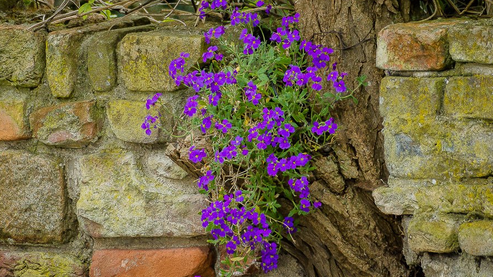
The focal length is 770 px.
How far away from the viewer does the red brick seen at (151, 267) sit? Reply in plain English.
The range from the camera to the red brick seen at (151, 267) is 1.35 m.
How far away from the viewer does the stone block seen at (133, 200) sit? Reply in plain English.
The range from the camera to the stone block seen at (133, 200) is 1.36 m.
How far away from the viewer does the trailing plant seen at (255, 129) sit? Reply in plain English.
The range from the camera to the trailing plant seen at (255, 129) is 1.23 m.
